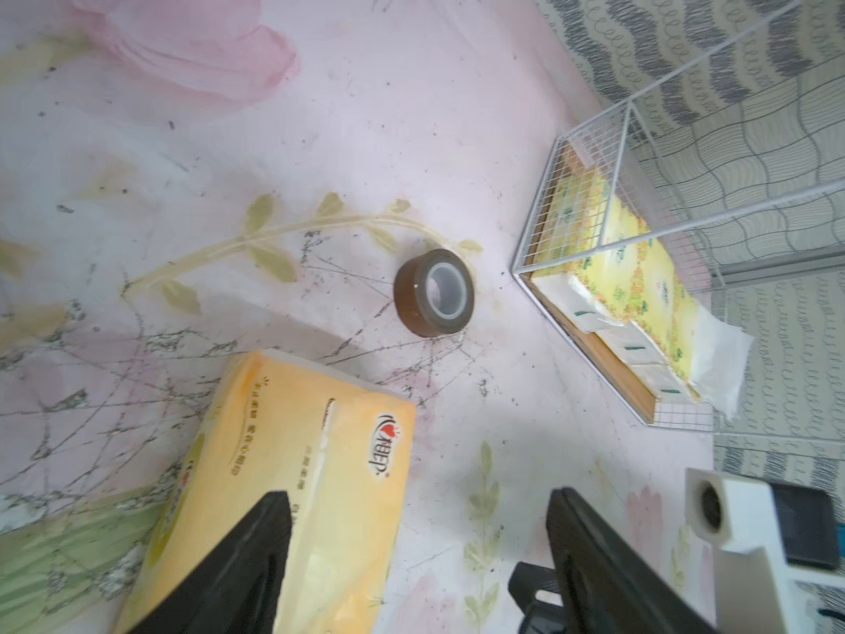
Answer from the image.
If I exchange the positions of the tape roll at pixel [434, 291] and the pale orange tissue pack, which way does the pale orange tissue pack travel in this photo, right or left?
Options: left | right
right
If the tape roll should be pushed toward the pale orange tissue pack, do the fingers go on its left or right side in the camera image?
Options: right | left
right
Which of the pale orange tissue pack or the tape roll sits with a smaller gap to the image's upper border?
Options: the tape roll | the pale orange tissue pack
the tape roll
